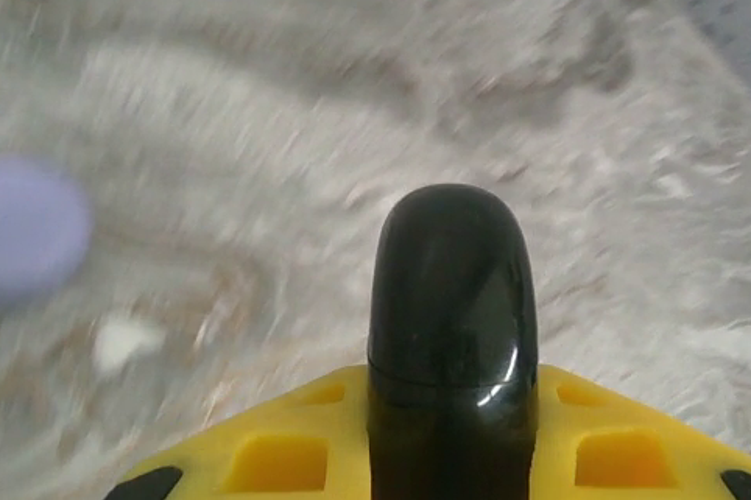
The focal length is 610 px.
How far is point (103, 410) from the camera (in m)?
0.196
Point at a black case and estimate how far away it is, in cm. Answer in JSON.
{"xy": [452, 332], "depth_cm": 6.7}
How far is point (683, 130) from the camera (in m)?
0.487
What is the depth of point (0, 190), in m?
0.195
